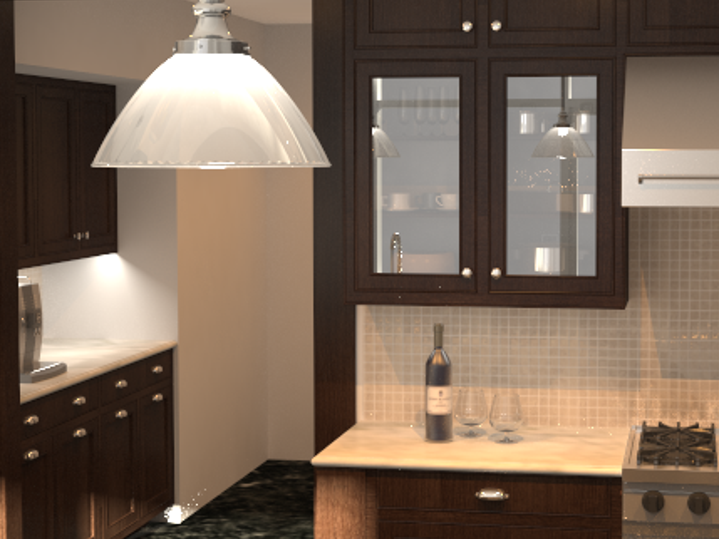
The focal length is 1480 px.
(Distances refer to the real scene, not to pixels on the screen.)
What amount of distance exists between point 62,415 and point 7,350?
0.74m

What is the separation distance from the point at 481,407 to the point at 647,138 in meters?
1.06

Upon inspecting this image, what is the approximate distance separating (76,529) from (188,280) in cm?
162

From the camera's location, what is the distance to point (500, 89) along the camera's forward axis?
15.2 feet

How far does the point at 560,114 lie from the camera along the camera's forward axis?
460 centimetres

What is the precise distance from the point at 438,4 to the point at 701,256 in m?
1.20

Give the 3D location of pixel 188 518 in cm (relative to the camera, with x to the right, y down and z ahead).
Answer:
(-85, 125, 752)

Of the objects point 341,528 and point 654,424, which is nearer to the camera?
point 341,528

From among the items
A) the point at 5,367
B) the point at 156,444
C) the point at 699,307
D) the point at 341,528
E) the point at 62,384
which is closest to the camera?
the point at 341,528

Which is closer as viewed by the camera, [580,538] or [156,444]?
[580,538]

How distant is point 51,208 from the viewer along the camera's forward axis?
21.8 ft

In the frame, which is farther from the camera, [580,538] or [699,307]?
[699,307]

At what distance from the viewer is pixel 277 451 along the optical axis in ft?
29.2

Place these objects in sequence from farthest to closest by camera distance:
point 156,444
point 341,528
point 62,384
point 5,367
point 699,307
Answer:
point 156,444 > point 62,384 > point 5,367 > point 699,307 > point 341,528

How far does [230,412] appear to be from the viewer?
323 inches

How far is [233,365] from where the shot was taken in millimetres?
8243

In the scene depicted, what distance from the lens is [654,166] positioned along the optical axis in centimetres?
425

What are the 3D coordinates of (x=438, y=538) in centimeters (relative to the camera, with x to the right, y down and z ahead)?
(24, 81, 447)

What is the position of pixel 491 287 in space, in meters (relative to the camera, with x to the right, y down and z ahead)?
(0.42, 0.06, 4.68)

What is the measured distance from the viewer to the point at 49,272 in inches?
294

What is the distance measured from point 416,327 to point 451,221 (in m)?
0.50

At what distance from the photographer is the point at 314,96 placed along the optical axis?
16.6 ft

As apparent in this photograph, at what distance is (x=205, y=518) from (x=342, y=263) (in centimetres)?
282
